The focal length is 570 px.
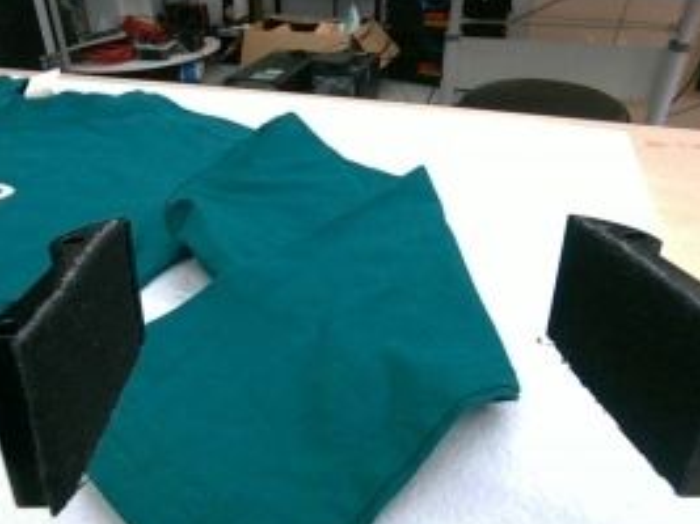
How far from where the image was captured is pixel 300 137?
13.08 inches

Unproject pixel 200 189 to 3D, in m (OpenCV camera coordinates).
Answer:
(-0.077, -0.037, 0.290)

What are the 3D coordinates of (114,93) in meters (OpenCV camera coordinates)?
(-0.196, -0.141, 0.462)

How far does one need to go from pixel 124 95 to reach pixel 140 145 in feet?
0.262

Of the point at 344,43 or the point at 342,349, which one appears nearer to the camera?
the point at 342,349

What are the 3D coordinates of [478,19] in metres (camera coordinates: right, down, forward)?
(0.481, -0.917, 2.233)

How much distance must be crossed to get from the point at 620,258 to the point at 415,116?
32.9 cm

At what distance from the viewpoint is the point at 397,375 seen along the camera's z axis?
17.8cm

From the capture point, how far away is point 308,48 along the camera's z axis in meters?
2.476

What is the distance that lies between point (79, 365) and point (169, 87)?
0.430 meters

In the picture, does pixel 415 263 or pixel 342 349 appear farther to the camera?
pixel 415 263

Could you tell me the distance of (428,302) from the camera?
0.709 feet

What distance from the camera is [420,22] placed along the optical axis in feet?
9.042

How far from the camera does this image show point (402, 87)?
282.1 centimetres

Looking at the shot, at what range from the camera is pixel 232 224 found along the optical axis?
0.849ft

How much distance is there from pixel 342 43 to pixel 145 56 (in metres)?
1.062

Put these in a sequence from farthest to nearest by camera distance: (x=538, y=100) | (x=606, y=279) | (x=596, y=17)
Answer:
1. (x=596, y=17)
2. (x=538, y=100)
3. (x=606, y=279)

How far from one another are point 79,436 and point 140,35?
3.099 metres

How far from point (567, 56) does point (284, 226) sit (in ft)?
5.925

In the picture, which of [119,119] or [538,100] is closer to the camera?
[119,119]

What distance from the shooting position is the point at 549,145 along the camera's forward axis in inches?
14.31

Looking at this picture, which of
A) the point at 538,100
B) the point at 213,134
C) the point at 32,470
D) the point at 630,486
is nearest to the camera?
the point at 32,470

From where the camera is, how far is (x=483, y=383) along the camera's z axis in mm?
163
